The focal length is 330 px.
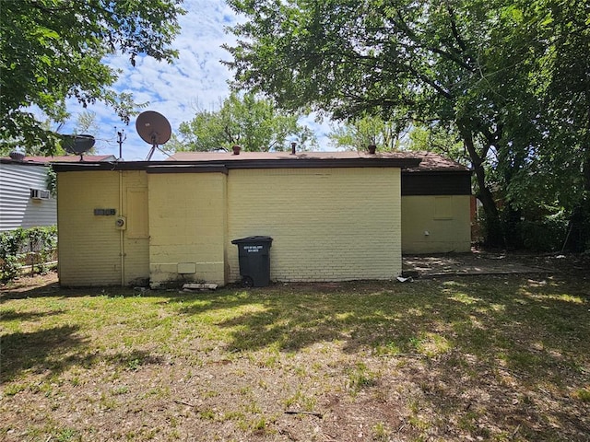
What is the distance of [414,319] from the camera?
15.3 feet

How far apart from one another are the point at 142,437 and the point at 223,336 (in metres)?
1.87

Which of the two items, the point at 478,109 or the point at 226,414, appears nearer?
the point at 226,414

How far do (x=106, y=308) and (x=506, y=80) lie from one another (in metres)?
9.21

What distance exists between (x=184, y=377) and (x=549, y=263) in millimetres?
10346

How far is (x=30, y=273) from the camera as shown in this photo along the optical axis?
362 inches

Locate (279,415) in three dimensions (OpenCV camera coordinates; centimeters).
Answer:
(-11, 145, 243)

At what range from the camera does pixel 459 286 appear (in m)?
6.79

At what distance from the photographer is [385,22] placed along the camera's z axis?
10.7 m

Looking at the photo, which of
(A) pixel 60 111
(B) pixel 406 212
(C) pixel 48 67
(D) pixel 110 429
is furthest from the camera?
(B) pixel 406 212

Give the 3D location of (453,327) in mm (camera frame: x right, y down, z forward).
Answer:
(2106, 1418, 4340)

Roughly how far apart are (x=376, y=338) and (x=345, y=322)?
0.67 metres

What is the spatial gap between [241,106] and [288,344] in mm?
27652

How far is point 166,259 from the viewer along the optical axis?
711 cm

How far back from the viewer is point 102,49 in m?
7.54

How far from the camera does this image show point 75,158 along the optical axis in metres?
15.0

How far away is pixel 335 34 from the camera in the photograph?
10203mm

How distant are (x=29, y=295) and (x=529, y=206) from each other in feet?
50.5

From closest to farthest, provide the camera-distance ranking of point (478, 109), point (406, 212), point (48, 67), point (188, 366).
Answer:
point (188, 366) → point (48, 67) → point (478, 109) → point (406, 212)

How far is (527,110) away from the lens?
649cm

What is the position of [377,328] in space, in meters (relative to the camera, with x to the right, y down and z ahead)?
(1.09, 1.42, 4.31)

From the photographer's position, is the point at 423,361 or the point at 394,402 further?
the point at 423,361

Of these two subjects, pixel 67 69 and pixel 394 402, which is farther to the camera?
pixel 67 69
